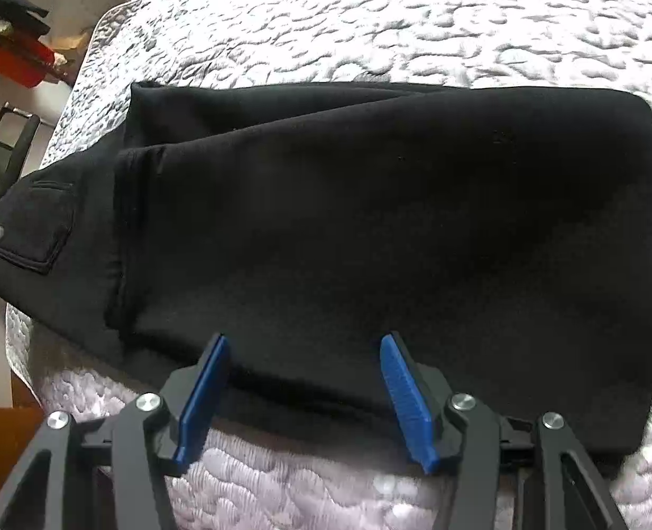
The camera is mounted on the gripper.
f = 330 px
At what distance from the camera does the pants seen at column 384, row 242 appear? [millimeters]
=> 125mm
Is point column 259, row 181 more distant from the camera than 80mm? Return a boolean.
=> true
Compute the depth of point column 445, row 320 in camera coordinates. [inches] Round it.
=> 5in
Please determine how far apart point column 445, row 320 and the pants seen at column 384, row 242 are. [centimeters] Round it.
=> 4cm
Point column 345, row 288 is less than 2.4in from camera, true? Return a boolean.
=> false
